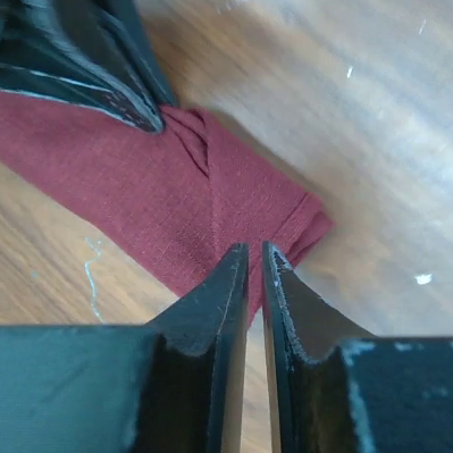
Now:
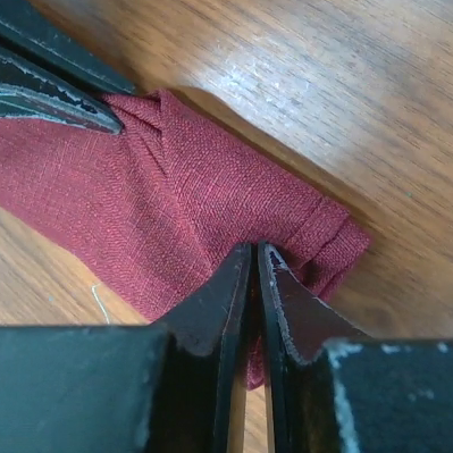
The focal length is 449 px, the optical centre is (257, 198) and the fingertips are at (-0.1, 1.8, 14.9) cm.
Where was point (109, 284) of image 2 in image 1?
[129, 246]
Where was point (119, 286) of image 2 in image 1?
[141, 247]
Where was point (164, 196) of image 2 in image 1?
[189, 184]
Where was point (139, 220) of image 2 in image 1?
[169, 199]
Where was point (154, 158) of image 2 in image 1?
[191, 155]
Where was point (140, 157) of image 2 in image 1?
[175, 152]
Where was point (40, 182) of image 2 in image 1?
[77, 161]
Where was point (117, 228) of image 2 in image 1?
[149, 204]
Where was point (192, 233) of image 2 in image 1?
[207, 213]
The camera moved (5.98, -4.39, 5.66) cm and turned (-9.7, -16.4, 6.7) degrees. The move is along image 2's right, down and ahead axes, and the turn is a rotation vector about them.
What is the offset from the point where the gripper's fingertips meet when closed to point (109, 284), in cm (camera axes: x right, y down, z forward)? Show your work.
In image 1: (129, 246)
Lens distortion: small
Corrected for the turn = (129, 246) rotated by (9.7, 16.4, -6.7) degrees = (263, 176)
Disparity in x = 263 - 109 = 154 px
Pixels from centre = 263 - 257 = 6 px
Depth = (focal length * move right - pixels from centre * move ahead) / disparity = (449 * 5.98 - 6 * 5.66) / 154 = (2685.02 - 33.96) / 154 = 2651.06 / 154 = 17.2 cm
Right of the camera = (x - centre x) * depth / focal length = (109 - 257) * 17.2 / 449 = -5.7 cm
Down from the camera = (y - centre y) * depth / focal length = (284 - 198) * 17.2 / 449 = 3.3 cm
From the fingertips = (right, down, depth) - fingertips = (-5.7, 3.3, 17.2) - (-0.1, 1.8, 14.9) = (-5.6, 1.5, 2.3) cm
Between the fingers? no
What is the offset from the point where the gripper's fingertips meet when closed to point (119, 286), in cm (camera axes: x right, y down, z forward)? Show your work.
In image 1: (141, 247)
Lens distortion: small
Corrected for the turn = (141, 247) rotated by (9.7, 16.4, -6.7) degrees = (274, 175)
Disparity in x = 274 - 119 = 155 px
Pixels from centre = 274 - 257 = 17 px
Depth = (focal length * move right - pixels from centre * move ahead) / disparity = (449 * 5.98 - 17 * 5.66) / 155 = (2685.02 - 96.22) / 155 = 2588.8 / 155 = 16.7 cm
Right of the camera = (x - centre x) * depth / focal length = (119 - 257) * 16.7 / 449 = -5.1 cm
Down from the camera = (y - centre y) * depth / focal length = (286 - 198) * 16.7 / 449 = 3.3 cm
From the fingertips = (right, down, depth) - fingertips = (-5.1, 3.3, 16.7) - (-0.1, 1.8, 14.9) = (-5.0, 1.5, 1.8) cm
Between the fingers? no
